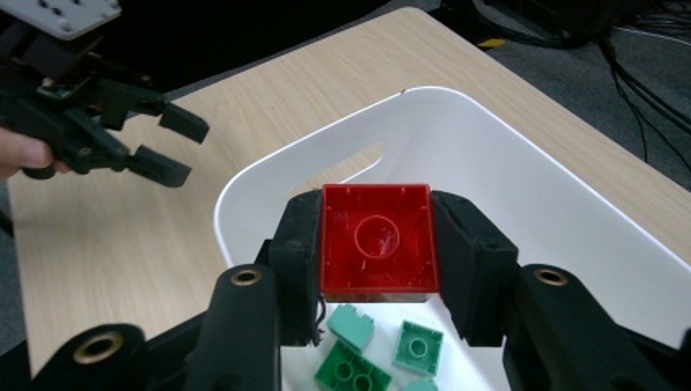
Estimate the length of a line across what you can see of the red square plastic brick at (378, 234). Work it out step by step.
Physical span: about 3.2 cm
Edge pixels: (378, 184), (378, 300)
Apparent span = 300 - 184 = 116 px
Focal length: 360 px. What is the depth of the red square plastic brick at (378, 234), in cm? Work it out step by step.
Distance from the camera = focal length * physical span / apparent span = 360 * 3.2 / 116 = 9.9 cm
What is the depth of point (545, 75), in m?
1.422
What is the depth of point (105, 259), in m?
0.341
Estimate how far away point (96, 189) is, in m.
0.388
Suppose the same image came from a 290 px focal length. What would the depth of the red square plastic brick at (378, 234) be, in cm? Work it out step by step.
Distance from the camera = focal length * physical span / apparent span = 290 * 3.2 / 116 = 8.0 cm
